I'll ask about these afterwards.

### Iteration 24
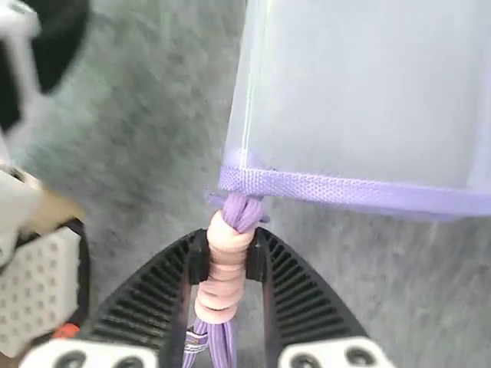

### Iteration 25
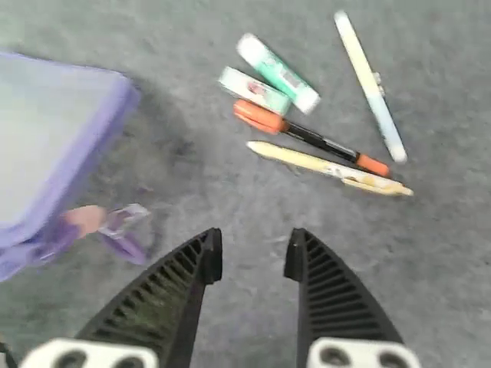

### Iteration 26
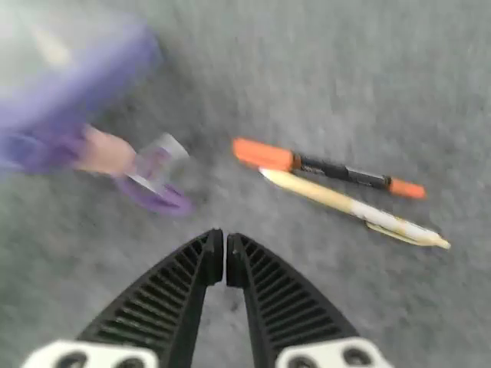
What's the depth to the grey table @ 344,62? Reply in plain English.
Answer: Roughly 26 centimeters.
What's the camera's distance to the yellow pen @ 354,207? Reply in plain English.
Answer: The camera is 24 centimeters from the yellow pen @ 354,207.
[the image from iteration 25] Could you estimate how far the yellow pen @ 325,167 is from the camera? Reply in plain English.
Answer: It's roughly 29 centimeters from the lens.
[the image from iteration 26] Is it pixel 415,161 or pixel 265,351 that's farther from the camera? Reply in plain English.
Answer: Pixel 415,161, I'd say.
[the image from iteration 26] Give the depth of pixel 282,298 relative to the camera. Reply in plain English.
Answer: The camera is 10 centimeters from pixel 282,298.
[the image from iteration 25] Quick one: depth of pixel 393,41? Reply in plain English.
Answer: It's about 31 centimeters away.
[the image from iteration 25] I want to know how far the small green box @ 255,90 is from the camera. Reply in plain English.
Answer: Somewhere near 29 centimeters.
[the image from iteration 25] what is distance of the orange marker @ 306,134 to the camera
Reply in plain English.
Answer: 30 centimeters, roughly.
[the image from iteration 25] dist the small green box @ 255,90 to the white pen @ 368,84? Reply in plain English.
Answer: About 10 centimeters.
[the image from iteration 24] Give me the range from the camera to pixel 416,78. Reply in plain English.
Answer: Approximately 19 centimeters.
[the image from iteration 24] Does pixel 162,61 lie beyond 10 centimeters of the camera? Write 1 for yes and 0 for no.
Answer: 1
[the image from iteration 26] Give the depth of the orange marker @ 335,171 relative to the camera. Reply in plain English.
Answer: About 25 centimeters.
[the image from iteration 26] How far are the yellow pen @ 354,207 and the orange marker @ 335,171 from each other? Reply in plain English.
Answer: Roughly 3 centimeters.
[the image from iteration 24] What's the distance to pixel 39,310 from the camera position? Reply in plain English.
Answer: Looks like 19 centimeters.
